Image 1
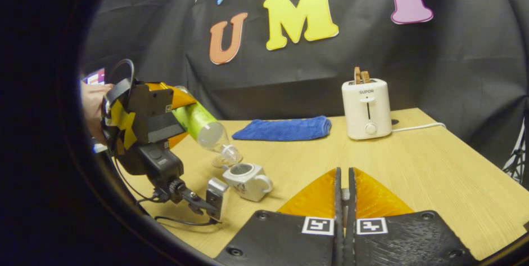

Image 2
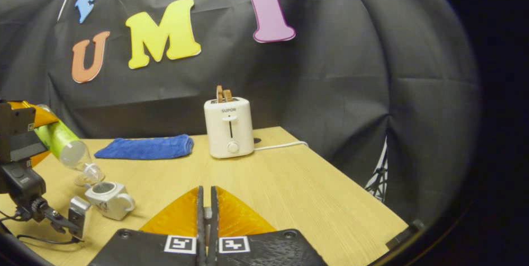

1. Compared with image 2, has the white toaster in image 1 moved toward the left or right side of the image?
right
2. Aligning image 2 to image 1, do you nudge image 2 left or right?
right
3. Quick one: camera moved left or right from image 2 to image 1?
left
